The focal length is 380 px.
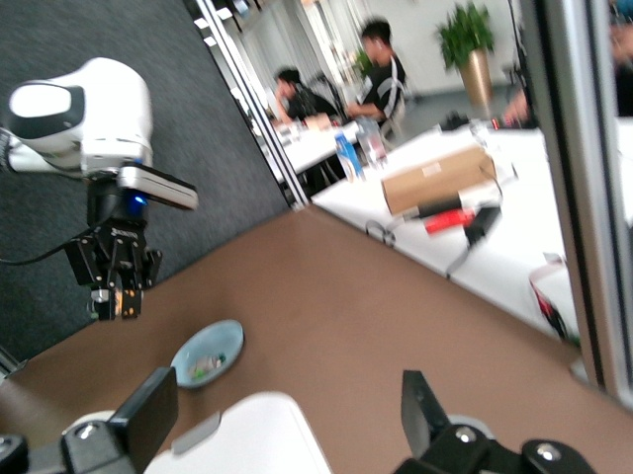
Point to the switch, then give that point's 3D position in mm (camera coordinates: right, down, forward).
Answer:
(121, 307), at (-235, 82, 451)

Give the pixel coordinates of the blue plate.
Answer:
[208, 355]

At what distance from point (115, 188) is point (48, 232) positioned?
1.049 m

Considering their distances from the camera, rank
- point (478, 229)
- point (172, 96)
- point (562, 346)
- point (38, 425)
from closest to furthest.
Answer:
point (562, 346) → point (478, 229) → point (38, 425) → point (172, 96)

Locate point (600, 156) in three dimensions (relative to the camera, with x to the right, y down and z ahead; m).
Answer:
(0.236, -0.069, 0.317)

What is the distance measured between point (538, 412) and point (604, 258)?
0.221 metres

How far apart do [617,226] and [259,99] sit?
1250 mm

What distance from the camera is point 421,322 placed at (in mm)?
677

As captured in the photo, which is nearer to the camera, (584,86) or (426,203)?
(584,86)

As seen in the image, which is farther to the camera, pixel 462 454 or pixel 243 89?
pixel 243 89

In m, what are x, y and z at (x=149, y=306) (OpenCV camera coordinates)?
(-0.561, 0.226, 1.266)

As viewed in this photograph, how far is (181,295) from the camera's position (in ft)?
4.054

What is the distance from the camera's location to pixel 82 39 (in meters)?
1.203

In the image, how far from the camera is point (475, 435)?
10.3 centimetres

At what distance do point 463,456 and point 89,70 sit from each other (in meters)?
0.617

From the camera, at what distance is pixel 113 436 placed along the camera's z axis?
105 mm

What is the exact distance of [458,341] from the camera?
1.990 feet

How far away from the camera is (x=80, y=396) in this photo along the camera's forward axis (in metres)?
0.957

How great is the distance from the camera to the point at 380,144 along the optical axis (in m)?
1.480
